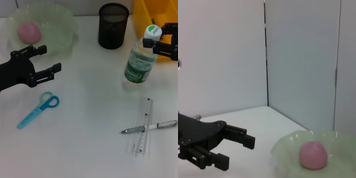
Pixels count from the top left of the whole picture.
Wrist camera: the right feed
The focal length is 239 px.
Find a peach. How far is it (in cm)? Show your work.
Location: (313, 155)
Endpoints: (299, 155), (327, 155)
Span in pixels = 327 - 299 = 28 px
Real span: about 6.4 cm
Distance from the camera = focal length * real span / span in pixels = 239 * 6.4 / 28 = 54.6 cm
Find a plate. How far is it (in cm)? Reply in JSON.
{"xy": [351, 156], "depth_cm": 54.8}
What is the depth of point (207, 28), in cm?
79.4
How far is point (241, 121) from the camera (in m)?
0.814
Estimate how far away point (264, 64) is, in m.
0.922
